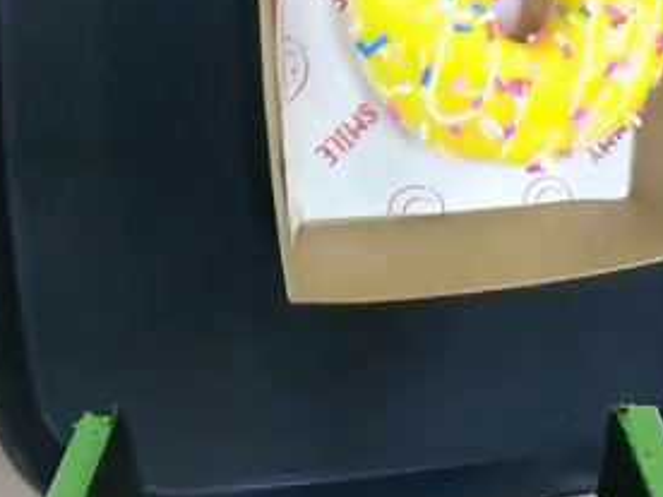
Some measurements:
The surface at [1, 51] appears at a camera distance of 22.6 centimetres.
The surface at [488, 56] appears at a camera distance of 21.1 centimetres.
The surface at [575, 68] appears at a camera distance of 21.6 centimetres.
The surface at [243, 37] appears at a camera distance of 23.7 centimetres.
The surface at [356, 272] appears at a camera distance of 24.1 centimetres.
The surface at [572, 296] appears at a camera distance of 28.7 centimetres.
